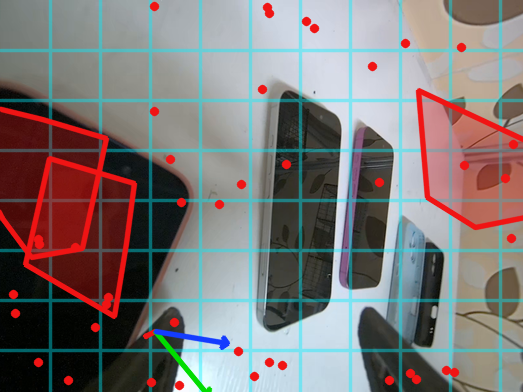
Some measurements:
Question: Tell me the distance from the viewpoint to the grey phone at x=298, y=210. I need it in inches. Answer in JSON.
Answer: {"answer_in": 6.0}

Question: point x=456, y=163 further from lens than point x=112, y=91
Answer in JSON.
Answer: {"answer": true}

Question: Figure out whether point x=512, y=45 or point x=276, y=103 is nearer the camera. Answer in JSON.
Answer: {"answer": "point x=276, y=103"}

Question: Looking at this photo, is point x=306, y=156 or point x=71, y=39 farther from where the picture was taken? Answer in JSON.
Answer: {"answer": "point x=306, y=156"}

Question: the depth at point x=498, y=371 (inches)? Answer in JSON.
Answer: {"answer_in": 18.1}

